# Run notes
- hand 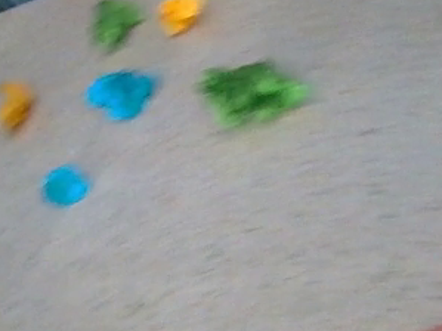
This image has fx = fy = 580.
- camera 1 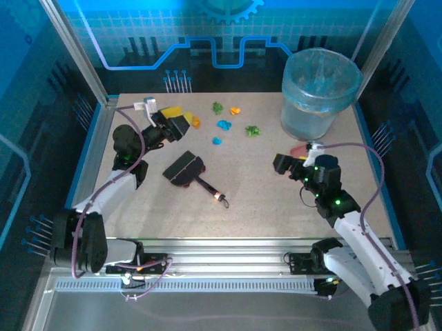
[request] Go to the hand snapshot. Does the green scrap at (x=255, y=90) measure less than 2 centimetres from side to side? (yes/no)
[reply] no
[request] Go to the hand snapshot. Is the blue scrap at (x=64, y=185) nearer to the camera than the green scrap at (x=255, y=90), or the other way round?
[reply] green scrap
